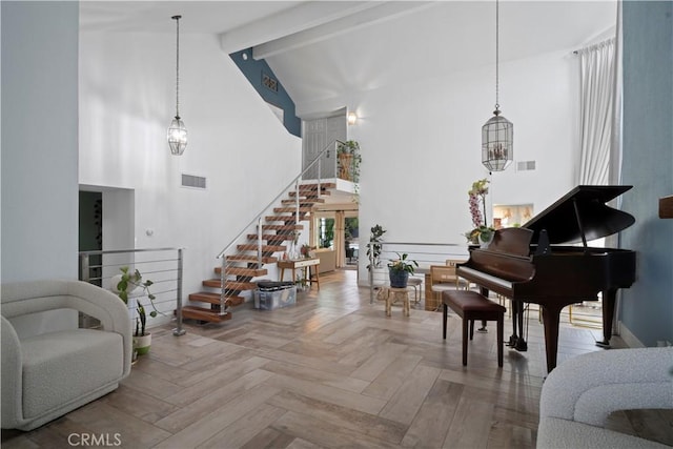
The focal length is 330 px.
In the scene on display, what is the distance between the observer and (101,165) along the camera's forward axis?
3812 millimetres

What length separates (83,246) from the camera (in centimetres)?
518

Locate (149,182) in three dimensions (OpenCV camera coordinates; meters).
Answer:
(-2.49, -0.56, 4.34)

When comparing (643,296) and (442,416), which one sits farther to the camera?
(643,296)

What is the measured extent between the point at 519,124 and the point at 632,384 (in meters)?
6.38

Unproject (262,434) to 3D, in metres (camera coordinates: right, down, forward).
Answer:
(-0.41, 1.16, 1.79)

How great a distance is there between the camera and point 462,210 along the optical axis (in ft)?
21.9

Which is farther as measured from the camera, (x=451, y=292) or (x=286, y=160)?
(x=286, y=160)

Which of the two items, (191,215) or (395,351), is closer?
(395,351)

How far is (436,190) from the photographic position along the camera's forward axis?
6.96 m

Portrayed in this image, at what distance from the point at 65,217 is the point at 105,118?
74.0 inches

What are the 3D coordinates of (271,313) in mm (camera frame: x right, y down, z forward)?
(-920, 1271, 4629)

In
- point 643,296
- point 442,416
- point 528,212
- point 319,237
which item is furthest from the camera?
point 319,237

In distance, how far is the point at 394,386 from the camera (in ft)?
7.73

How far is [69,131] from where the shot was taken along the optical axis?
2596 millimetres

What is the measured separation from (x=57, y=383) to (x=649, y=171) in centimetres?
453

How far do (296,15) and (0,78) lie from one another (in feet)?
13.0

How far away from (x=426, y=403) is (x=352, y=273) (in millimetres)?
7491

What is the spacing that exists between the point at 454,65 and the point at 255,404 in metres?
7.11

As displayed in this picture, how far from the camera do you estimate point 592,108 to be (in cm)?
554

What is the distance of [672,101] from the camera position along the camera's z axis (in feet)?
7.70

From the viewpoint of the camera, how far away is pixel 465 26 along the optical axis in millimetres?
6105

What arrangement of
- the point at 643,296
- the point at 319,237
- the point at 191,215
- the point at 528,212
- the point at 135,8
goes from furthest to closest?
the point at 319,237 → the point at 528,212 → the point at 191,215 → the point at 135,8 → the point at 643,296
